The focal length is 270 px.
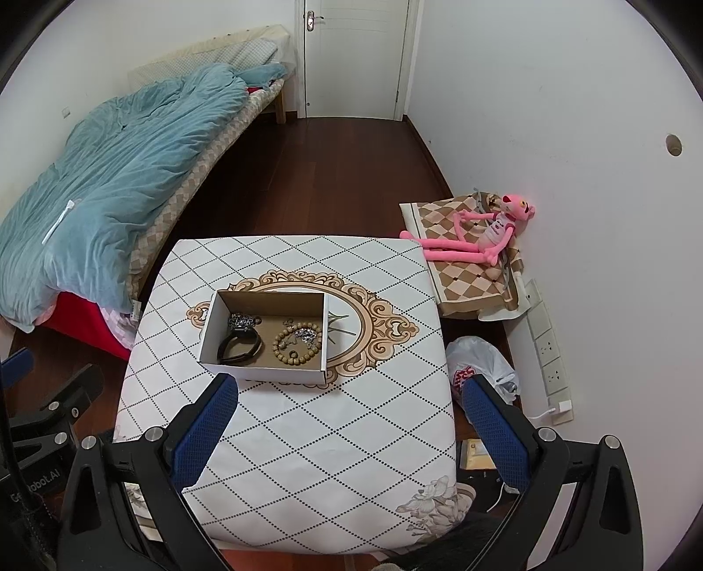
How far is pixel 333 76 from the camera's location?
1.65 meters

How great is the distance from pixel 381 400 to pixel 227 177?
5.221ft

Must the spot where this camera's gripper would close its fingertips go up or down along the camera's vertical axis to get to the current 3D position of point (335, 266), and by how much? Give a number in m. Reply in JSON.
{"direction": "up", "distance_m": 0.096}

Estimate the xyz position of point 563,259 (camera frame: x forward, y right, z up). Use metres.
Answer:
(0.550, 0.571, 0.105)

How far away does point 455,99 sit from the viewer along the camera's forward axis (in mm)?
1039

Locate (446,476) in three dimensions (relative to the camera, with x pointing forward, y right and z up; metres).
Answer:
(0.311, 0.139, -0.257)

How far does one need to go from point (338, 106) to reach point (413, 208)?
1.68m

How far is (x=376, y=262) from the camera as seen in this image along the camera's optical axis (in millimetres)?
518

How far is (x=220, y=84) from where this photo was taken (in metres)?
0.98

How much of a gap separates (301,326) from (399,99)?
7.563 feet

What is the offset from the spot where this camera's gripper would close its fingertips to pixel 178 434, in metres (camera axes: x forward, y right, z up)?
(-0.063, -0.056, -0.007)

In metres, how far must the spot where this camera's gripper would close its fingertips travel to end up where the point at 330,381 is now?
0.28

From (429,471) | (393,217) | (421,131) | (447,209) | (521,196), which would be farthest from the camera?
(421,131)

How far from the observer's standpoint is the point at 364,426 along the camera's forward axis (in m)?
0.35

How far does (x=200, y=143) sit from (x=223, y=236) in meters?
0.51

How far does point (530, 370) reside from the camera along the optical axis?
0.68m

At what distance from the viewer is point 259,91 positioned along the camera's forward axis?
1202 mm

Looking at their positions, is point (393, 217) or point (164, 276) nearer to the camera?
point (164, 276)

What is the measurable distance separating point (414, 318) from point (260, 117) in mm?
2348

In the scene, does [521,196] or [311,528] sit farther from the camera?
[521,196]

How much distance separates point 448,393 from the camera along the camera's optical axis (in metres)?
0.39

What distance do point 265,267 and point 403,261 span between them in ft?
0.88

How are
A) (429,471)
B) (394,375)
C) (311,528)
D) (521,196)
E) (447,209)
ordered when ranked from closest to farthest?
(311,528)
(429,471)
(394,375)
(521,196)
(447,209)

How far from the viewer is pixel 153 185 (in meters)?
0.53

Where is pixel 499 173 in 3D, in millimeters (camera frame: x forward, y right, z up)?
(816, 558, 466)

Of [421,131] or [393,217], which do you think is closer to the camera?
[393,217]

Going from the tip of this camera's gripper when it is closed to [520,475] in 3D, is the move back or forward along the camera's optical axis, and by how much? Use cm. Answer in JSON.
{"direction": "back", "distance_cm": 7.0}
